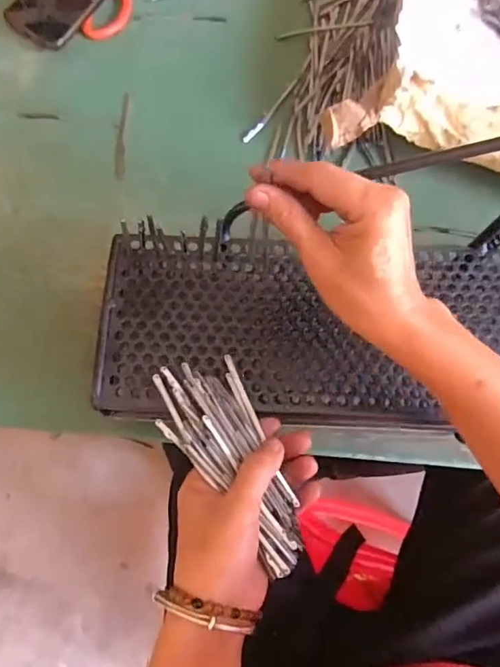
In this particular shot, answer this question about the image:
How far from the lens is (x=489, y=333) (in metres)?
0.403

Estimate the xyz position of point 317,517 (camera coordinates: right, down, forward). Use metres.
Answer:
(0.104, 0.284, 0.798)

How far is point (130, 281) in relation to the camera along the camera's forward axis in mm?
399

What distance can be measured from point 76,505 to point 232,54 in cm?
84.7

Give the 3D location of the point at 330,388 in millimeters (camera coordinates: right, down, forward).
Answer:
(62, 43, 400)

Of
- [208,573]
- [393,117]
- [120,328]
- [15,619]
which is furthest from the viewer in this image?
[15,619]

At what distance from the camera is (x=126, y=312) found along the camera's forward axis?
0.393 metres

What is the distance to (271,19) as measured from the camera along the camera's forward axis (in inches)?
22.84

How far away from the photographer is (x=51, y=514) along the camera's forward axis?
0.997 meters

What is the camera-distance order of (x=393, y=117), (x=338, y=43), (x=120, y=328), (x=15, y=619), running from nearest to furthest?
(x=120, y=328)
(x=393, y=117)
(x=338, y=43)
(x=15, y=619)

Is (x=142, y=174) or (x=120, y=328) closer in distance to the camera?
(x=120, y=328)

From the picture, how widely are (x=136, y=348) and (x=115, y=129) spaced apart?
10.87 inches

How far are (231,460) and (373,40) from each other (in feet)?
1.605

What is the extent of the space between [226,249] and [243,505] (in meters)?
0.200

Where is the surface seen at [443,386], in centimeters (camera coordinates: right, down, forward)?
(11.2, 3.1, 30.4)

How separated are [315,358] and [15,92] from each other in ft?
1.401

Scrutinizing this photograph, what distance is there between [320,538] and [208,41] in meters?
0.612

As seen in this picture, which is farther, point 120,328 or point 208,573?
point 120,328

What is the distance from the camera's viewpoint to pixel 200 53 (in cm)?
56.9

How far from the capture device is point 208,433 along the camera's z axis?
34.7cm

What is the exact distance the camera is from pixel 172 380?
0.366m

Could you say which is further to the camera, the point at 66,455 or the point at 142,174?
the point at 66,455

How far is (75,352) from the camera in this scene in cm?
46.9
